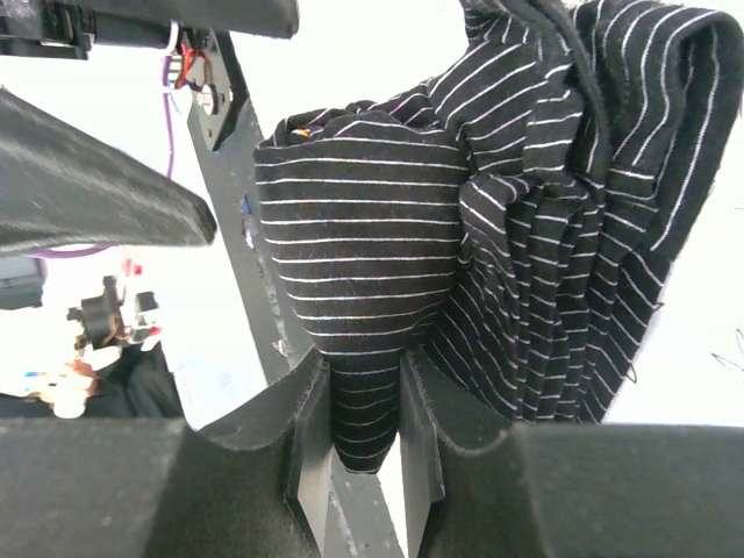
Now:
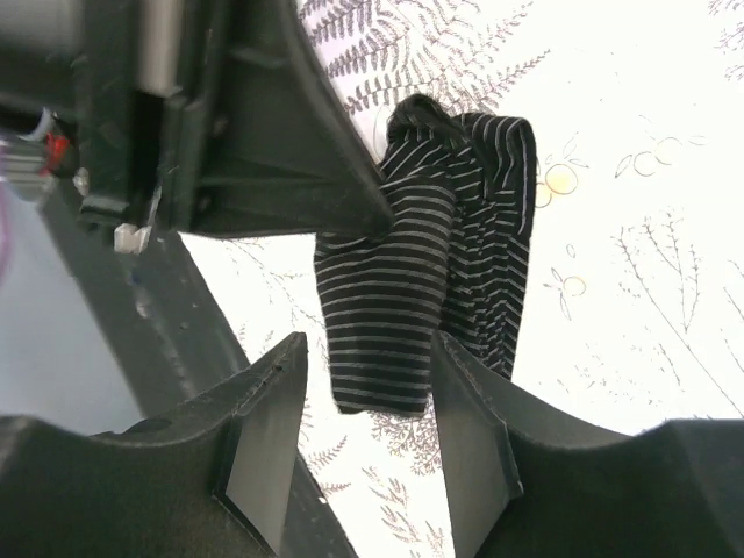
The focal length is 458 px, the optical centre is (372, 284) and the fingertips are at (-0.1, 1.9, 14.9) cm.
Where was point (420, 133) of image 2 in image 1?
[509, 28]
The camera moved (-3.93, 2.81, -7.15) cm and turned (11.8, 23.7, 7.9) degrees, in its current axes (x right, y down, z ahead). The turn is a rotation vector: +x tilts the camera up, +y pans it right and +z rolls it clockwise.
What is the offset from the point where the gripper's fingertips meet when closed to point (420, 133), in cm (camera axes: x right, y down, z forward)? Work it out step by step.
In image 1: (509, 28)
Lens distortion: small
Corrected for the turn = (509, 28) rotated by (-11.8, -23.7, -7.9) degrees = (286, 143)
Shift in x = 286 - 420 = -134 px
Pixels from centre = 286 - 372 = -86 px
Depth = (focal length * move right - pixels from centre * move ahead) / shift = (458 * (-3.93) - (-86) * (-7.15)) / (-134) = (-1799.94 - 614.9) / (-134) = -2414.84 / (-134) = 18.0 cm
Right of the camera = (x - centre x) * depth / focal length = (420 - 372) * 18.0 / 458 = 1.9 cm
Down from the camera = (y - centre y) * depth / focal length = (133 - 284) * 18.0 / 458 = -5.9 cm
Offset = (right, down, depth) - fingertips = (1.9, -5.9, 18.0) - (-0.1, 1.9, 14.9) = (2.0, -7.8, 3.1) cm
Between the fingers? no
